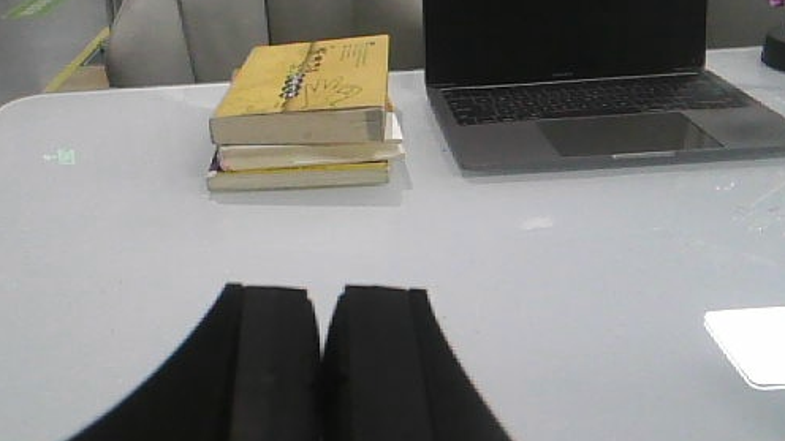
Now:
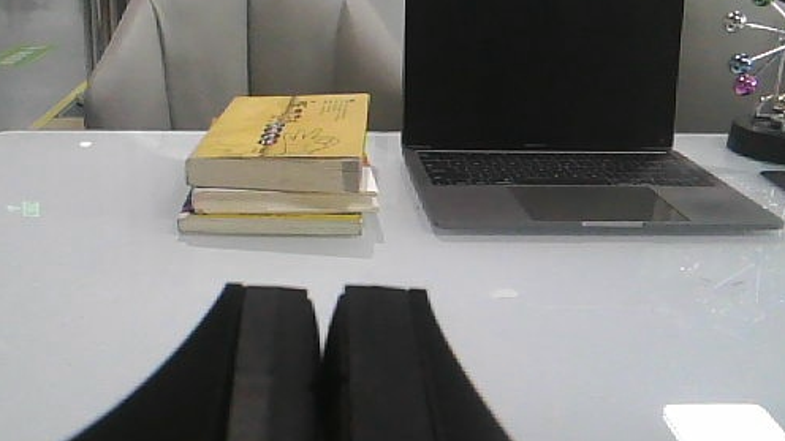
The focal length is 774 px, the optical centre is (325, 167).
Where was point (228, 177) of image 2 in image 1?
[252, 134]
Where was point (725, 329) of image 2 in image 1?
[760, 258]
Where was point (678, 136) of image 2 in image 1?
[710, 53]
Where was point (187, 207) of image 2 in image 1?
[214, 166]
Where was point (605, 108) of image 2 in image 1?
[633, 31]
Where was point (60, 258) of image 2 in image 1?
[95, 225]
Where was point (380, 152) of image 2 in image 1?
[404, 92]
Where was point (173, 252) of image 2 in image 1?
[204, 211]
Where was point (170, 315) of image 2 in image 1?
[205, 277]
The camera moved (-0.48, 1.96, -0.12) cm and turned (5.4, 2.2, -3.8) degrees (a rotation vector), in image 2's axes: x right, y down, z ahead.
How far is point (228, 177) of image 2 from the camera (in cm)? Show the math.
In image 1: (252, 134)
Lens distortion: small
With the camera's turn undone = (252, 134) rotated by (-5.4, -2.2, 3.8) degrees = (222, 201)
Shift in y = 201 - 177 = 24 px
Pixels from centre = 201 - 167 = 34 px
Depth = (focal length * move down - pixels from centre * move ahead) / shift = (774 * 1.96 - 34 * (-0.12)) / 24 = (1517.04 - (-4.08)) / 24 = 1521.12 / 24 = 63.4 cm
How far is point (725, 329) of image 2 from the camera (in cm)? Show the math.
In image 1: (760, 258)
Lens distortion: small
With the camera's turn undone = (760, 258) rotated by (-5.4, -2.2, 3.8) degrees = (719, 358)
Shift in y = 358 - 329 = 29 px
Pixels from centre = 358 - 167 = 191 px
Depth = (focal length * move down - pixels from centre * move ahead) / shift = (774 * 1.96 - 191 * (-0.12)) / 29 = (1517.04 - (-22.92)) / 29 = 1539.96 / 29 = 53.1 cm
